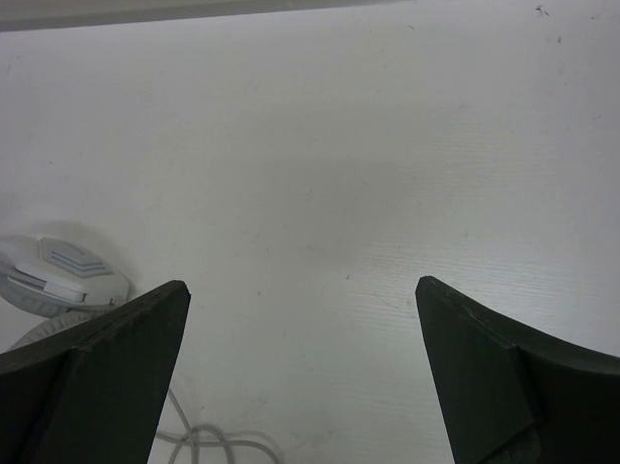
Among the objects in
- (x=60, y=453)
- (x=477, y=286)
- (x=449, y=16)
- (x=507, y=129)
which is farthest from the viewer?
(x=449, y=16)

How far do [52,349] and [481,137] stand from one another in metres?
0.392

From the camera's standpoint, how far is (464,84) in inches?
16.01

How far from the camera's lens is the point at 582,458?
6.1 cm

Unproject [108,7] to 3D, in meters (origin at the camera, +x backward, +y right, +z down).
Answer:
(-0.571, -0.288, -0.321)

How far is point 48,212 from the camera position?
1.568ft

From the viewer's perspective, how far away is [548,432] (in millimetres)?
65

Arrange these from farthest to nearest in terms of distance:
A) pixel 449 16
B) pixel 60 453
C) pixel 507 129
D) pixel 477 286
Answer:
pixel 449 16, pixel 507 129, pixel 477 286, pixel 60 453

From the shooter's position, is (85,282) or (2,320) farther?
(2,320)

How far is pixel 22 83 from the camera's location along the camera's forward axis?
1.829 feet

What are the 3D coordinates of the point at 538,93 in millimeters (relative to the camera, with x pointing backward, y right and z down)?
(-386, 224, -136)

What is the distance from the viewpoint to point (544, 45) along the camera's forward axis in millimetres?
400

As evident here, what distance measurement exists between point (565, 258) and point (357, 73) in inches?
10.95

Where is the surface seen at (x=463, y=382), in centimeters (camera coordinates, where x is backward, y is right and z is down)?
(-10.3, 4.0, 4.0)

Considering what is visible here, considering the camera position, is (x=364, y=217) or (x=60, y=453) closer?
(x=60, y=453)

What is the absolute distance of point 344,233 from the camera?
1.272ft

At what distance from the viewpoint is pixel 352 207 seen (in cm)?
39.3

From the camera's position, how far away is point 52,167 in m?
0.498

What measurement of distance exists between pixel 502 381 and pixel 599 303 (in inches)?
12.32

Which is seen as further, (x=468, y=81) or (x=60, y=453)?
(x=468, y=81)

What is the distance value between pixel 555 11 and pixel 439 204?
24.5cm

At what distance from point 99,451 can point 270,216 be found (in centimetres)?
32.8

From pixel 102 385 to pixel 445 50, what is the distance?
0.448 metres
